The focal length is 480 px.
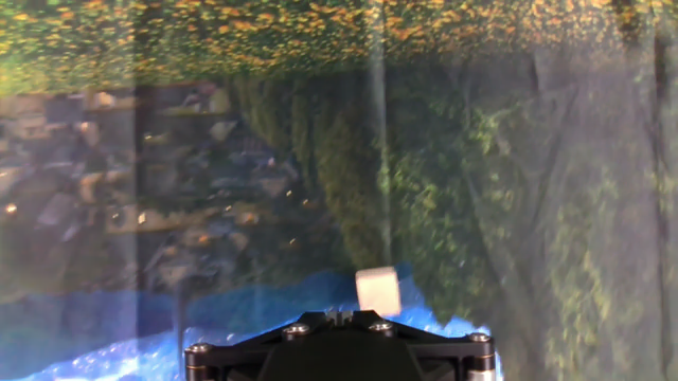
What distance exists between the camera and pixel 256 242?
0.383 meters

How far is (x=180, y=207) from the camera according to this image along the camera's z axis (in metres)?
0.383

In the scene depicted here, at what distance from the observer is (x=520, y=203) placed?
382 millimetres

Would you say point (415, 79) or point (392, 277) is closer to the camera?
point (392, 277)

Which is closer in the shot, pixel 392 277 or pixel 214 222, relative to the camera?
pixel 392 277

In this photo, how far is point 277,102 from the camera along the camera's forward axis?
15.03 inches

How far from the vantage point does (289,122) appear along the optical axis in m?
0.382

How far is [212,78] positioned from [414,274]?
22.5 centimetres

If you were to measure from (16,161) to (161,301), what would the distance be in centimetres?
16.1

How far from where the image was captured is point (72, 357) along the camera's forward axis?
0.384 meters

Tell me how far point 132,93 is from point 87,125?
44mm

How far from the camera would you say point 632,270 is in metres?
0.383

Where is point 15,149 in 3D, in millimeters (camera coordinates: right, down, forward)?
(-262, -38, 383)

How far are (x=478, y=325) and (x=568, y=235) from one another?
0.101 meters

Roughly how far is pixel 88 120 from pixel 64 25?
7.8 cm

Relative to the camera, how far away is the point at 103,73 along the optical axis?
382mm

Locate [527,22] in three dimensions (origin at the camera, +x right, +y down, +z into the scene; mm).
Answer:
(145, -138, 380)

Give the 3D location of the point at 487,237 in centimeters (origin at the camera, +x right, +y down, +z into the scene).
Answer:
(11.5, 3.2, 38.2)

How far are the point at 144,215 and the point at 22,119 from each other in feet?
0.408

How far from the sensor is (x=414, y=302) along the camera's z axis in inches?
15.07

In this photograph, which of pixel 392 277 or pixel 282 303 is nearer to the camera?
pixel 392 277
